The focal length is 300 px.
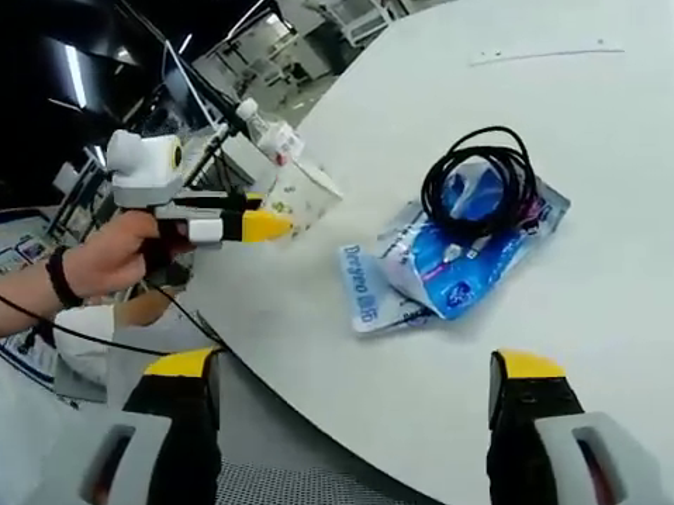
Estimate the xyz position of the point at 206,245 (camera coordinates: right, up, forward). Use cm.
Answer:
(-12.4, 0.5, 26.3)

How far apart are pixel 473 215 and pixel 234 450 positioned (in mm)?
354

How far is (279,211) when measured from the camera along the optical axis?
11.16 inches

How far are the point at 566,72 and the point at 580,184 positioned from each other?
22.1cm

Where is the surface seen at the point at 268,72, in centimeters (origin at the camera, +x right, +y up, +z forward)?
(-116.4, 292.4, 414.5)

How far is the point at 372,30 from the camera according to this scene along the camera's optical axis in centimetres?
233.5

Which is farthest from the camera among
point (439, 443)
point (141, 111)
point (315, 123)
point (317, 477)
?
point (141, 111)

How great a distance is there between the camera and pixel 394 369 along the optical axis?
0.762 feet

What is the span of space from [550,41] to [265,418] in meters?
0.693

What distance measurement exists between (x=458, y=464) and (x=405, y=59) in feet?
2.454

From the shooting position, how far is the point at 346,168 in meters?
0.453

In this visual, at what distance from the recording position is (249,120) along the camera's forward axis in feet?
1.292

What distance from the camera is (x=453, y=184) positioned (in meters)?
0.257

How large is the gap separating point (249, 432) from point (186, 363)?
0.243m

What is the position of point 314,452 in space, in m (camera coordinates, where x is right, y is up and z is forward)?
(-0.022, -0.184, 0.227)

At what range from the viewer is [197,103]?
52.6cm

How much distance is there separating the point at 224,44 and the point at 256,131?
524.5cm

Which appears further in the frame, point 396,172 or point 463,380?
point 396,172

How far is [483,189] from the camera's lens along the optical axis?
0.763 ft

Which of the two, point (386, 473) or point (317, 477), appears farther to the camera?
point (317, 477)

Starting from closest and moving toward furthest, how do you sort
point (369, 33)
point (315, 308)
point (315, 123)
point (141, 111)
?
1. point (315, 308)
2. point (315, 123)
3. point (369, 33)
4. point (141, 111)

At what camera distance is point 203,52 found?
400.1cm

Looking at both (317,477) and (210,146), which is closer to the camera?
(317,477)
